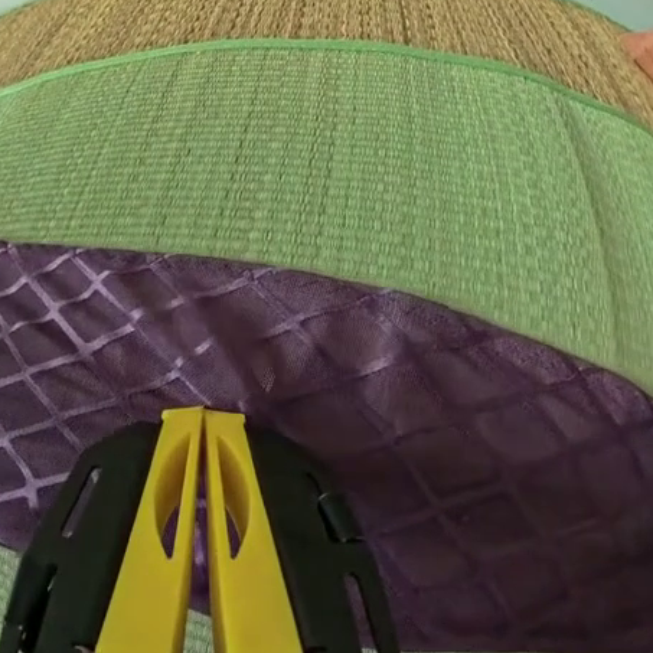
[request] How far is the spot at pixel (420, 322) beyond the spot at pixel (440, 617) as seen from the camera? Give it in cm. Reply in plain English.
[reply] Around 5.1cm deeper.
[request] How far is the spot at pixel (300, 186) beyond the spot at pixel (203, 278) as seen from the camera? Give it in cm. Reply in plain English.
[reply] Around 3.2cm deeper.
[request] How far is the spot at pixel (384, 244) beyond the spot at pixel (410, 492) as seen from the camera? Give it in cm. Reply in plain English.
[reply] Around 5.8cm deeper.
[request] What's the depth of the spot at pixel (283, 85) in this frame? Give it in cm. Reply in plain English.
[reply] The depth is 26.6cm.
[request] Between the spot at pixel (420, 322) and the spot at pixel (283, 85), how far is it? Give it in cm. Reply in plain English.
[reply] They're about 19.2cm apart.
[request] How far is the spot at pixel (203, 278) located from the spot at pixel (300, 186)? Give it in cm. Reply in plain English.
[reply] The distance is about 7.8cm.
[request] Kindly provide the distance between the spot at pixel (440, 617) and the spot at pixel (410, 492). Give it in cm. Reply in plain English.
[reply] About 5.4cm.
